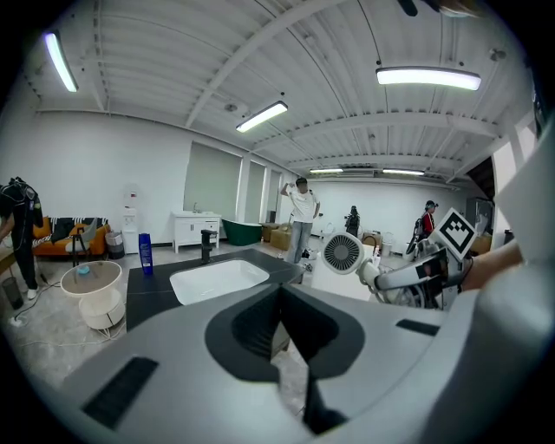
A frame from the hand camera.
Give the depth of pixel column 346, row 277 relative to the camera. Report lengths in feet. No need to be exact. 4
Given 7 ft, is pixel column 219, row 157 nearer the camera than that? no
Compute the depth of pixel column 180, row 168 in camera coordinates. Report lengths in feet. No need to be exact. 8
depth of pixel column 314, row 153
Report lengths in feet. No need to be exact. 11
Compute the depth of pixel column 255, row 139 in camera coordinates. Report lengths in feet. No need to be exact. 10
Please verify whether the lens is less than 4.5 ft from pixel column 312, row 129. no
